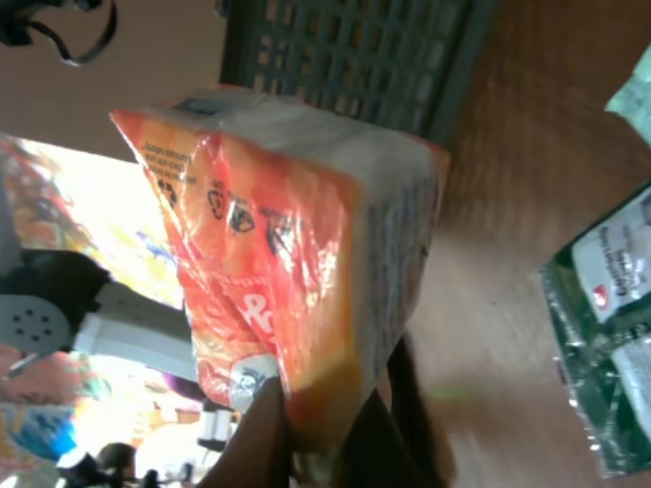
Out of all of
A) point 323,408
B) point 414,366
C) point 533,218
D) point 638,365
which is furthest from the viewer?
point 414,366

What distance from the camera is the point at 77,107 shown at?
87.6cm

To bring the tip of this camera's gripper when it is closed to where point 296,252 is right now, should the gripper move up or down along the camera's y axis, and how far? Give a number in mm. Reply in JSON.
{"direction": "up", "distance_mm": 33}

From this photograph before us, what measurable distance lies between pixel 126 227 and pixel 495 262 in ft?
8.753

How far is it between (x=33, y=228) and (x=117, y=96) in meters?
2.205

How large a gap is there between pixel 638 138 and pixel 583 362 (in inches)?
5.59

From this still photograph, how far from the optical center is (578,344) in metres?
0.281

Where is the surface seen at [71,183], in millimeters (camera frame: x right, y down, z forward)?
(-1482, -351, 2502)

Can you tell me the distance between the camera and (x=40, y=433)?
379.0cm

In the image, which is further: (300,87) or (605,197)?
(300,87)

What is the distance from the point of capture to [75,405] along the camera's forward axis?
12.091 feet

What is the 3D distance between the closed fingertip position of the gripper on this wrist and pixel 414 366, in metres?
0.452

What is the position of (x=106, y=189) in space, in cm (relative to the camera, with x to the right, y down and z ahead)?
(-129.2, -32.4, 254.4)

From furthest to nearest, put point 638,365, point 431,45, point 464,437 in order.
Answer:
point 431,45
point 464,437
point 638,365

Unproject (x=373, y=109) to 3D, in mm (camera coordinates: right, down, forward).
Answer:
(54, -152, 496)

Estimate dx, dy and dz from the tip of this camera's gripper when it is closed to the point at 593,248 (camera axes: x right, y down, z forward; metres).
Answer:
(0.174, -0.031, 0.190)

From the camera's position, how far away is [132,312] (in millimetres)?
421

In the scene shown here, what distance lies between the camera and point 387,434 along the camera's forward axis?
6.9cm

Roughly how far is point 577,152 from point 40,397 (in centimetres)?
440.4

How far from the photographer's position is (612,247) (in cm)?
26.9

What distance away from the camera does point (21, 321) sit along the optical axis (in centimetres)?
38.0

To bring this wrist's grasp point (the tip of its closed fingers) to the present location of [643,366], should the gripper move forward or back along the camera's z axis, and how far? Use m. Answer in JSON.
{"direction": "forward", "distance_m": 0.138}

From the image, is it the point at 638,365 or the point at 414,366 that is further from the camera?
the point at 414,366

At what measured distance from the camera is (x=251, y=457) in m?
0.062

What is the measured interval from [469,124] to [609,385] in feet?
1.041
